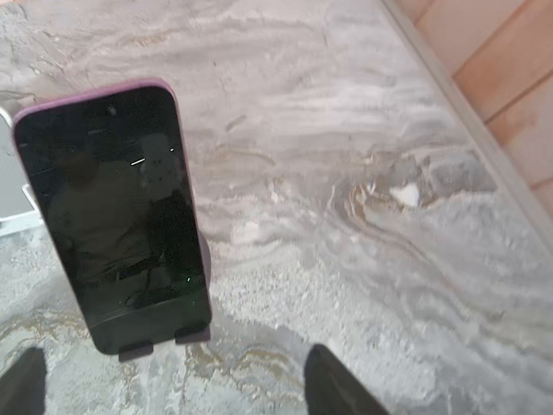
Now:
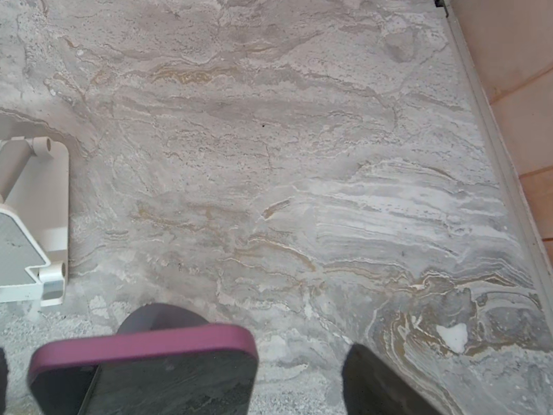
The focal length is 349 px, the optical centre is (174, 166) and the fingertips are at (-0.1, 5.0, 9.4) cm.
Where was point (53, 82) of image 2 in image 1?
[36, 64]
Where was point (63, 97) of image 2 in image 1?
[45, 74]
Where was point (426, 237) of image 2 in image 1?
[367, 122]
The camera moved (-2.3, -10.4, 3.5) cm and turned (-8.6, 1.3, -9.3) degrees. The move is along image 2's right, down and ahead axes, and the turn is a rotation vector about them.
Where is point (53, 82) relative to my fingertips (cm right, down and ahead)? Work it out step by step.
Same point in image 1: (36, 64)
Lens distortion: small
Corrected for the turn = (36, 64) rotated by (8.6, -1.3, 9.3) degrees = (42, -21)
Shift in y = -21 - 82 = -103 px
Pixels from centre = -21 - 166 = -187 px
Depth = (focal length * move down - pixels from centre * move ahead) / shift = (349 * (-10.4) - (-187) * 3.5) / (-103) = (-3629.6 - (-654.5)) / (-103) = -2975.1 / (-103) = 28.9 cm
Right of the camera: about -10.0 cm
Down from the camera: about -6.5 cm
From the fingertips = (right, down, depth) - fingertips = (-10.0, -6.5, 28.9) - (-0.1, 5.0, 9.4) = (-9.9, -11.5, 19.5) cm
Between the fingers? no
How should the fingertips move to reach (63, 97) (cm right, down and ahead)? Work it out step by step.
Same point in image 1: (45, 74)
Lens distortion: small
Corrected for the turn = (45, 74) rotated by (8.6, -1.3, 9.3) degrees = (50, -8)
Shift in y = -8 - 97 = -105 px
Pixels from centre = -8 - 166 = -174 px
Depth = (focal length * move down - pixels from centre * move ahead) / shift = (349 * (-10.4) - (-174) * 3.5) / (-105) = (-3629.6 - (-609)) / (-105) = -3020.6 / (-105) = 28.8 cm
Right of the camera: about -9.2 cm
Down from the camera: about -5.3 cm
From the fingertips = (right, down, depth) - fingertips = (-9.2, -5.3, 28.8) - (-0.1, 5.0, 9.4) = (-9.1, -10.3, 19.4) cm
Between the fingers? no
